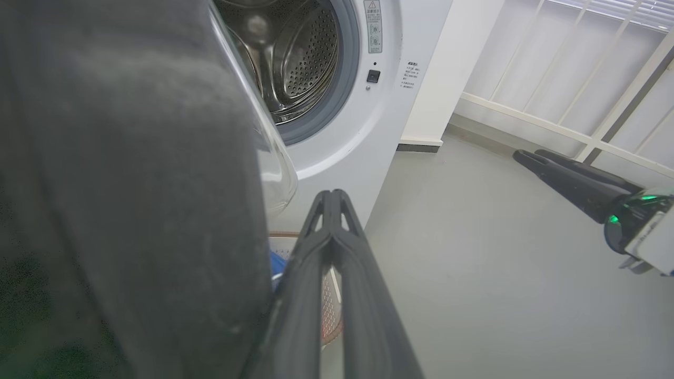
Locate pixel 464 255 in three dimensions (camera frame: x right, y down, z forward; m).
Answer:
(0.415, 0.232, 0.810)

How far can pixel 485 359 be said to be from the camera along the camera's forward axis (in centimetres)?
56.7

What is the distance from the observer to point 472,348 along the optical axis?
58.2 cm

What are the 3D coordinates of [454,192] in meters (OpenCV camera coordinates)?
(0.509, 0.042, 1.086)

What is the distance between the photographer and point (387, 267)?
2.364ft

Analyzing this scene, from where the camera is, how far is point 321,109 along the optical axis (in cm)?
50.7

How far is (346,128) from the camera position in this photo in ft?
1.742

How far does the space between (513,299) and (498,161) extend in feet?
2.943

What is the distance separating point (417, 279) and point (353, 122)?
18.62 inches

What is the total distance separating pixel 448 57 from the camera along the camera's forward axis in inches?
42.52

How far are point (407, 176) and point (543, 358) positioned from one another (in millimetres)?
721

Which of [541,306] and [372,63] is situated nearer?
[372,63]

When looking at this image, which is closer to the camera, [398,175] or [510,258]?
[510,258]

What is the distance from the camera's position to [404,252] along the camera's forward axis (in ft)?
2.552

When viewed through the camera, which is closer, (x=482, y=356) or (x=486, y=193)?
(x=482, y=356)

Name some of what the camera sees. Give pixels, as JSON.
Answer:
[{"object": "blurred black door", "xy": [131, 183]}]

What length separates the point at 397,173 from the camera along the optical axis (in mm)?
1119

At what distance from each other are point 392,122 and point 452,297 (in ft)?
1.655
